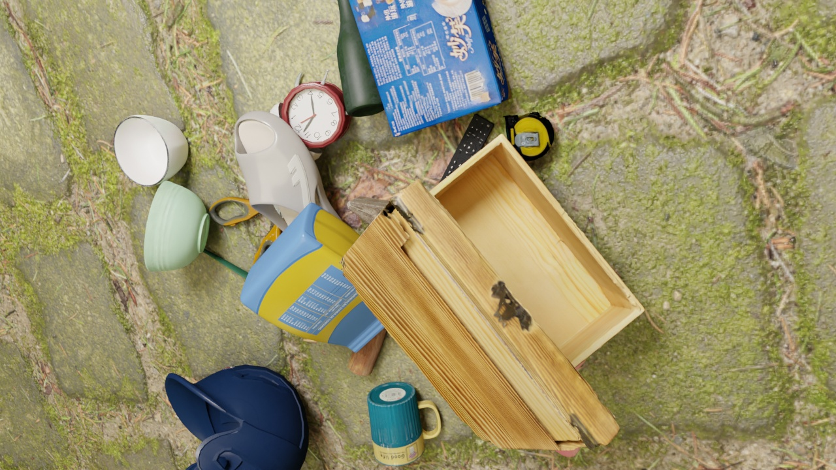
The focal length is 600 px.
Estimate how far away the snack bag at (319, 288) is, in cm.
85.9
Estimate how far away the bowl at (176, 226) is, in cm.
98.4
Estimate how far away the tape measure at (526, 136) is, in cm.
77.0
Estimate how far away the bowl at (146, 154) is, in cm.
98.9
